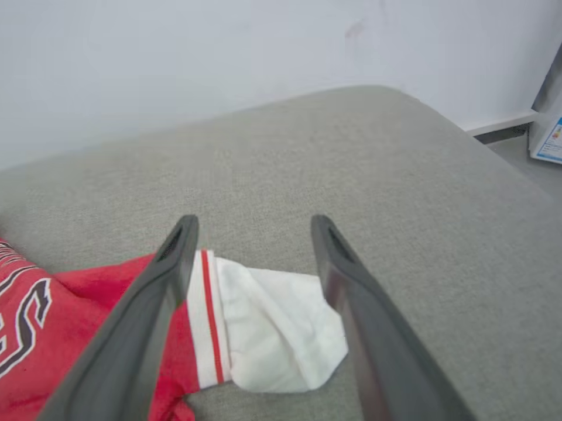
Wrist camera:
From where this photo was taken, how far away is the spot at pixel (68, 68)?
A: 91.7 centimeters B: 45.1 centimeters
B: 45.1 centimeters
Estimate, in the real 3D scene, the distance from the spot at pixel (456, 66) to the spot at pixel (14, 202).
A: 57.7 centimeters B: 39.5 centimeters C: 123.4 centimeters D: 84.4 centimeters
D: 84.4 centimeters
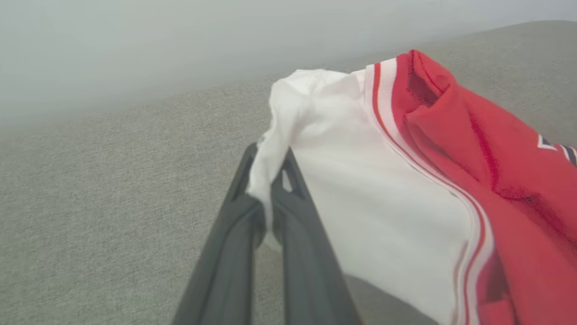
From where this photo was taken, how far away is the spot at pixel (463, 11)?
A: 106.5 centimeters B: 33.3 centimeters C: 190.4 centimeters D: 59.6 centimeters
D: 59.6 centimeters
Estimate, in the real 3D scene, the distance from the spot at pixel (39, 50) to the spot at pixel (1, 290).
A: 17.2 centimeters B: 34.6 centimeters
B: 34.6 centimeters
